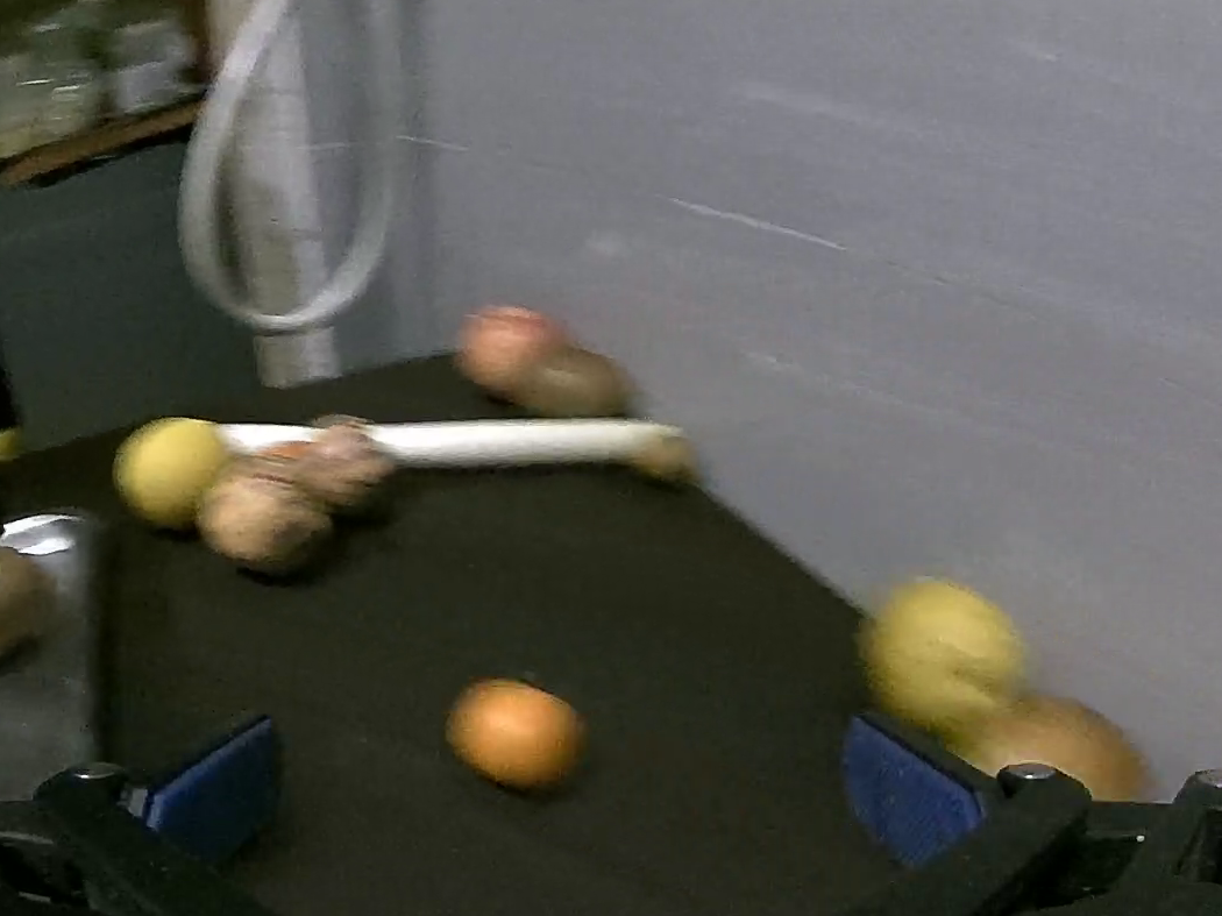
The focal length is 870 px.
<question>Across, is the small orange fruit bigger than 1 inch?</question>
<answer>yes</answer>
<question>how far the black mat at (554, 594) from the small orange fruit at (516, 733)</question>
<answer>approx. 4.5 inches</answer>
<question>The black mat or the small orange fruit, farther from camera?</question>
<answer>the black mat</answer>
